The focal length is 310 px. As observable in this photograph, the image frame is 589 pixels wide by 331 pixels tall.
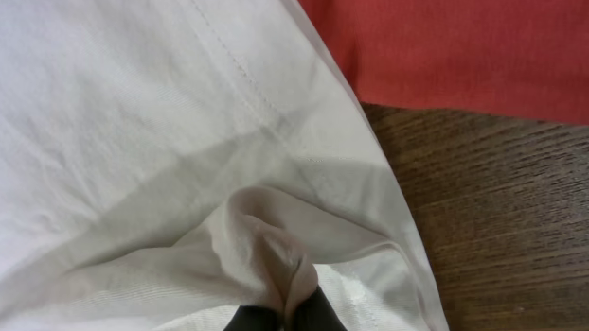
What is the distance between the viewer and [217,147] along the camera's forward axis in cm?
10.7

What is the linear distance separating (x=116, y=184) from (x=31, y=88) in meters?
0.05

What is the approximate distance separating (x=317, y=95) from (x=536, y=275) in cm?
9.0

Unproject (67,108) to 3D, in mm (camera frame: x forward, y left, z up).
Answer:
(117, 88, 22)

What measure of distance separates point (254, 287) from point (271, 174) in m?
0.04

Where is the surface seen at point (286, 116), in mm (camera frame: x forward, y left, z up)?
(97, 3, 15)

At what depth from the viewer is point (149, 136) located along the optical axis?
0.370 feet

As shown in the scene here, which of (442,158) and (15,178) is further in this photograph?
(15,178)

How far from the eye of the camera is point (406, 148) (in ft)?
0.31

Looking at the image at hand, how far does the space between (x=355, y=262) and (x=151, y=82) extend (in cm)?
9.4

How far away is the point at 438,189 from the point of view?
0.313 ft

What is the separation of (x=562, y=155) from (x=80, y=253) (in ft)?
0.62

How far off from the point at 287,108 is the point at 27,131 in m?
0.11

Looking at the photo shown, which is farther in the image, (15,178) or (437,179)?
(15,178)

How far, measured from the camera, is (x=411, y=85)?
86mm

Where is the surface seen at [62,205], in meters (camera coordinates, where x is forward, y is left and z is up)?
(0.134, 0.103, -0.018)

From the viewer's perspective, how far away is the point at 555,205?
89mm

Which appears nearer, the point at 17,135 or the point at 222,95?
the point at 222,95

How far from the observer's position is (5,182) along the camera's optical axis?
0.14 metres

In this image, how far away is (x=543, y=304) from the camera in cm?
10.0

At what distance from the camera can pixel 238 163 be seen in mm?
107
